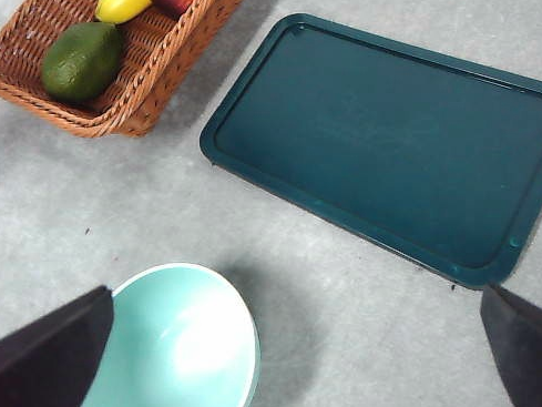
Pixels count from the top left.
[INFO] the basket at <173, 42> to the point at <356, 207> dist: 8.0 inches.
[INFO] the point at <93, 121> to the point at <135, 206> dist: 3.2 inches.
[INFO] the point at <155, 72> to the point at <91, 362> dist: 13.0 inches.
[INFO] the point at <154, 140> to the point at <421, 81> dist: 9.5 inches.
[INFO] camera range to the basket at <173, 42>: 16.2 inches.
